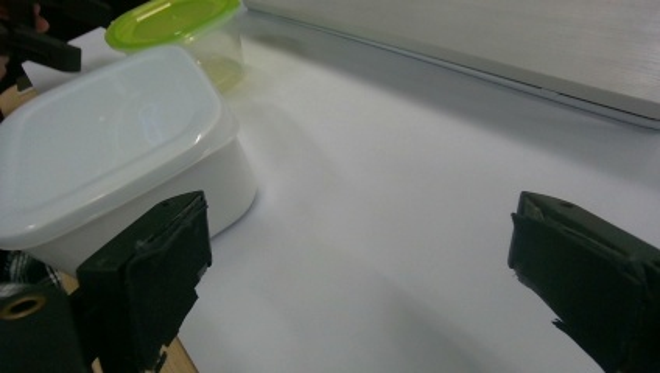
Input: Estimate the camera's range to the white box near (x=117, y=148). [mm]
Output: 153 millimeters.
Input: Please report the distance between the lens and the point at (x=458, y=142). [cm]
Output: 20.2 centimeters.
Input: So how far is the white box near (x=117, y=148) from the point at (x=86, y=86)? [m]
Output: 0.073 meters.
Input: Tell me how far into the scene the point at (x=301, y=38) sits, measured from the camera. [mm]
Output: 324 millimeters.
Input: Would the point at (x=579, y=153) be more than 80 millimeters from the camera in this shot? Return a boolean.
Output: True
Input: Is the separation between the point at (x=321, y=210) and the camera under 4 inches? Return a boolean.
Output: False
